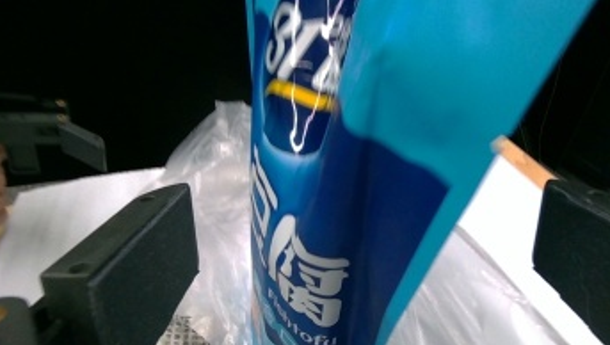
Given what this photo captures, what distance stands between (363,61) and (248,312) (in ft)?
0.765

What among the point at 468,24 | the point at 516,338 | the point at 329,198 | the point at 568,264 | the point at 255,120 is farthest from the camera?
the point at 516,338

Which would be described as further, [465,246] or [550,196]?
[465,246]

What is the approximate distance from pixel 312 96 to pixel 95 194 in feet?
1.079

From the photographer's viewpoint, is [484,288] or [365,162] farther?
[484,288]

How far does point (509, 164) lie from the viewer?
16.64 inches

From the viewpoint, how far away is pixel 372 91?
8.3 centimetres

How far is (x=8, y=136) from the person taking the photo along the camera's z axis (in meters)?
0.283

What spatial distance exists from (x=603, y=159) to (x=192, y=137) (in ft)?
4.880

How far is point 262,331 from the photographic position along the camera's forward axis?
0.191 meters

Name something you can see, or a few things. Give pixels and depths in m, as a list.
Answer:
- pouch (338, 224): 0.108 m

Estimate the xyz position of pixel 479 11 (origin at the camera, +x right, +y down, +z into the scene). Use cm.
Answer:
(2.7, -2.5, 5.8)

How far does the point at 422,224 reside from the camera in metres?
0.081

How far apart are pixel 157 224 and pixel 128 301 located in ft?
0.050

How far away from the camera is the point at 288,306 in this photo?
14.0 cm

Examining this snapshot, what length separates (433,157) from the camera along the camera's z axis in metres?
0.074

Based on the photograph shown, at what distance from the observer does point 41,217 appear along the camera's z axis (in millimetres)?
361

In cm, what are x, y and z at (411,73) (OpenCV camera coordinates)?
(2.0, -1.9, 7.2)
